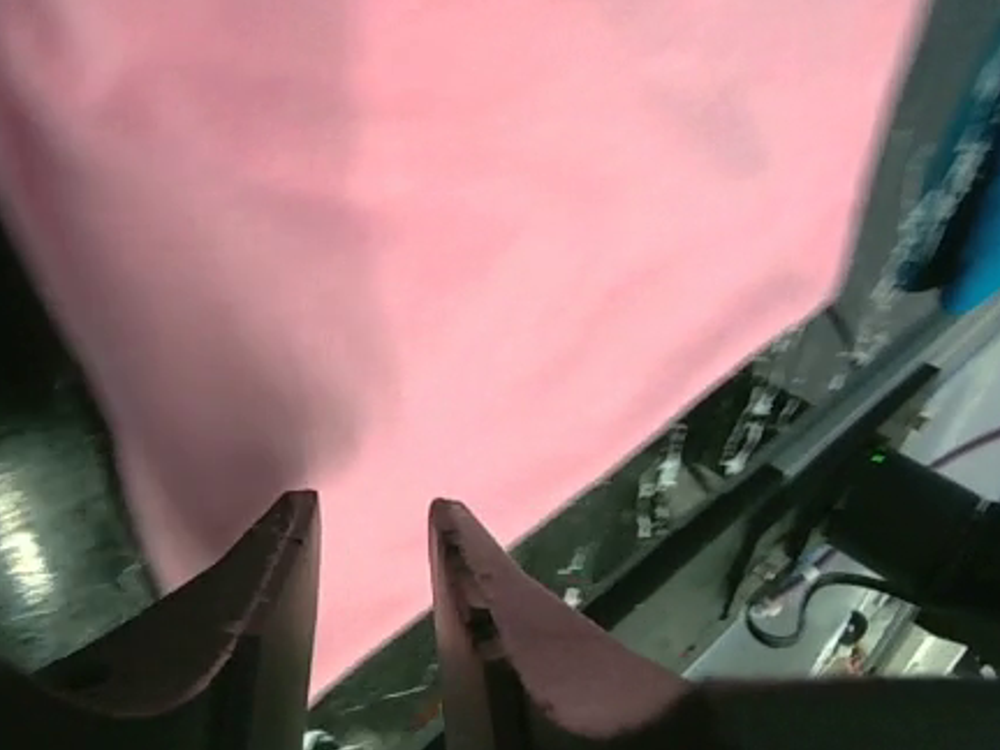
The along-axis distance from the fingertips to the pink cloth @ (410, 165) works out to 3.9 cm.
